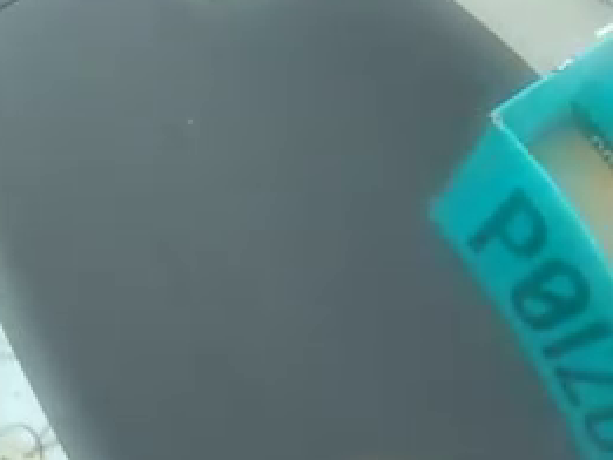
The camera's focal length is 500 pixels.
- Does the camera see the surface at (76, 240) at a greater distance than the surface at (588, 170)?
A. No
B. Yes
- A.
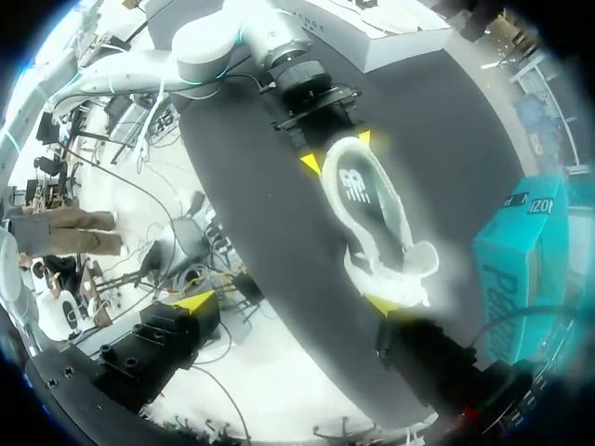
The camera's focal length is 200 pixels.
- Does the camera see the surface at (316, 147) at a greater distance than the insole at pixel (358, 186)?
A. No
B. Yes
- B.
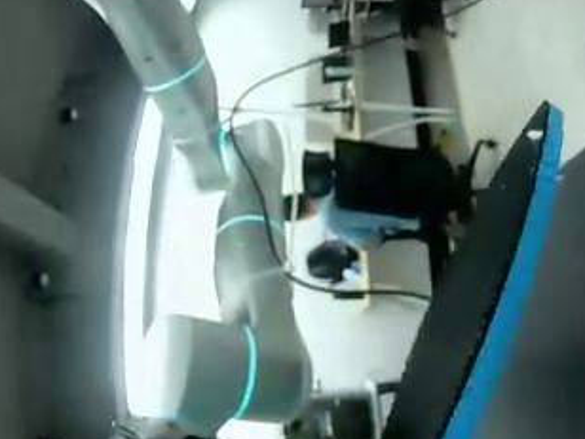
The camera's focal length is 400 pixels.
- Does the camera see the surface at (113, 308) at a greater distance than the surface at (187, 305)?
A. Yes
B. No
- B.
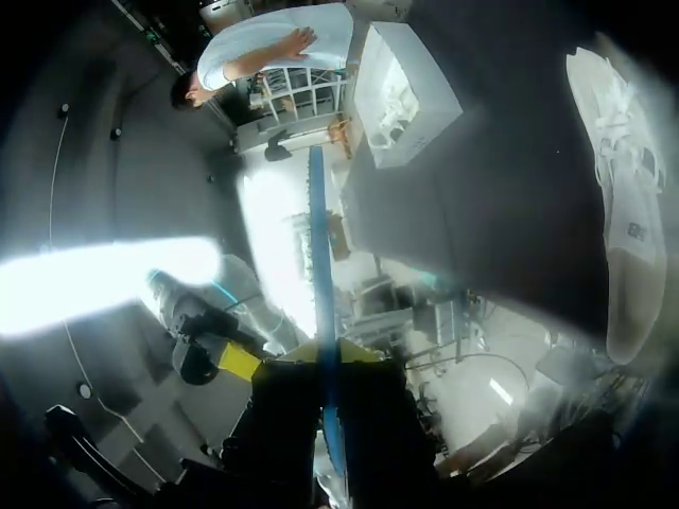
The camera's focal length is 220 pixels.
- Does the camera see the surface at (294, 248) at a greater distance than the surface at (265, 84)?
A. Yes
B. No
- B.
